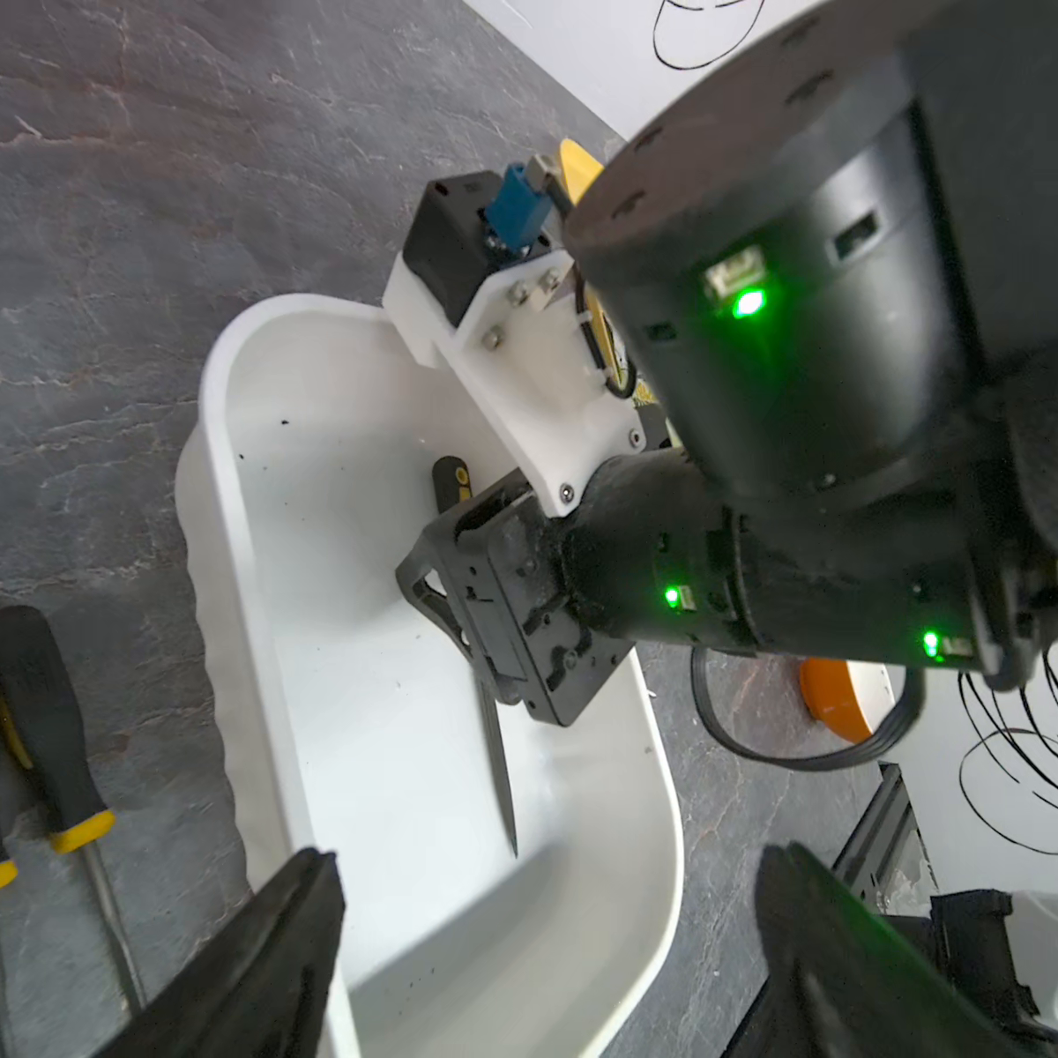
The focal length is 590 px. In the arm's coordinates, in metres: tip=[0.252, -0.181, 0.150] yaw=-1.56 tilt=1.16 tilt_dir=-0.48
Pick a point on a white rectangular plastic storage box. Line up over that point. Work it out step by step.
White rectangular plastic storage box: at (503, 957)
Going straight down, the gripper lands at: (208, 866)
Gap right in the image ≈ 0.117 m
Gap up in the image ≈ -0.032 m
Image right, in the arm's axes = (cos(yaw), sin(yaw)) = (cos(-1.56), sin(-1.56)) = (0.011, -1.000)
Image up, in the arm's axes = (-sin(yaw), cos(yaw)) = (1.000, 0.011)
Move = gap right · image right + gap up · image up = 0.117 · (0.011, -1.000) + (-0.032) · (1.000, 0.011) = (-0.031, -0.117) m
Target = tip + move = (0.252, -0.181) + (-0.031, -0.117) = (0.221, -0.298) m
Length of the move = √((-0.031)² + (-0.117)²) = 0.121 m
Already lined up (within 0.02 m)? 0.121 ≥ 0.02, so no
